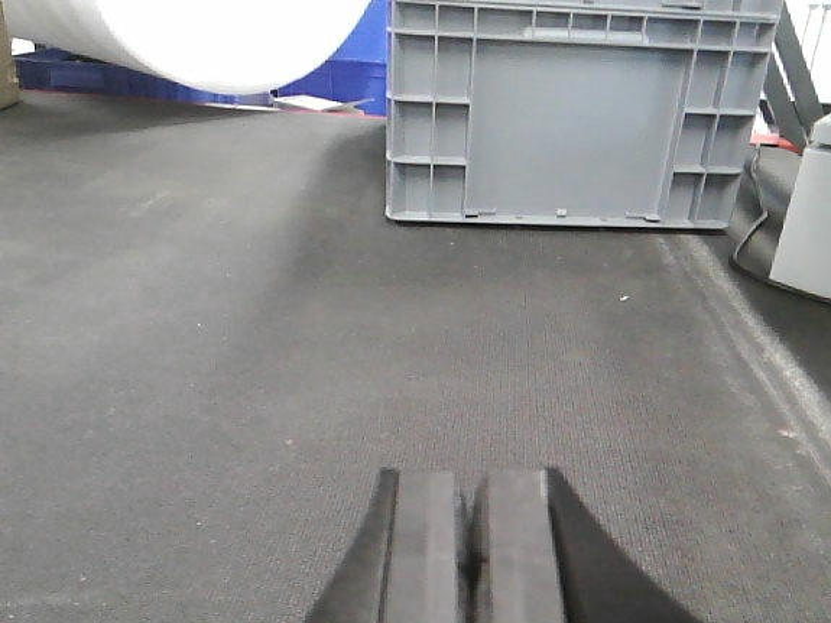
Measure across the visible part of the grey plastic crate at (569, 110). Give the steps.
Real size ≈ 37.8 cm
Edge pixels: (389, 108), (753, 114)
Apparent size = √((753 - 389)² + (114 - 108)²) = 364 px
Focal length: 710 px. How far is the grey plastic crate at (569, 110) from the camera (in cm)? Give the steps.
Depth = focal length × real size / apparent size = 710 × 37.8 / 364 = 73.7 cm
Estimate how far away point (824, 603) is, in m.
0.335
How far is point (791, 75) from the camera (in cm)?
133.5
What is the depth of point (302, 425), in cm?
44.3
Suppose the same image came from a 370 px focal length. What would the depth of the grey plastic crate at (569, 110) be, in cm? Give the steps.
Depth = focal length × real size / apparent size = 370 × 37.8 / 364 = 38.4 cm
